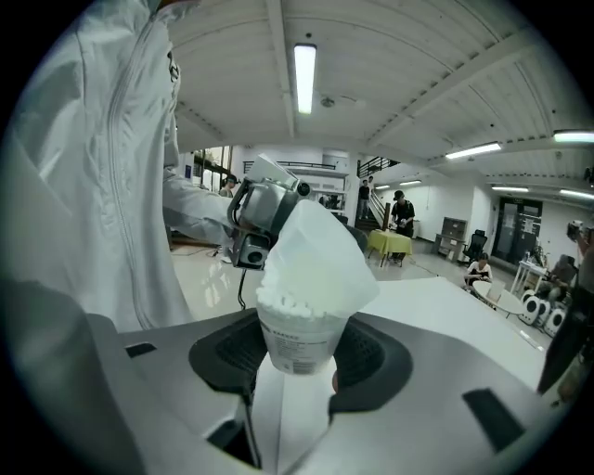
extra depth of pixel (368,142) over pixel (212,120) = 2.7 feet.
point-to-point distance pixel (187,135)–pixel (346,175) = 14.7 feet.
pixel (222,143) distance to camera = 10.9 feet.
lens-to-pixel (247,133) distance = 10.6 feet.
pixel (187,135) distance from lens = 9.0 feet.
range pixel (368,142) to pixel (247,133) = 11.0 feet.
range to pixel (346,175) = 10.5 feet.
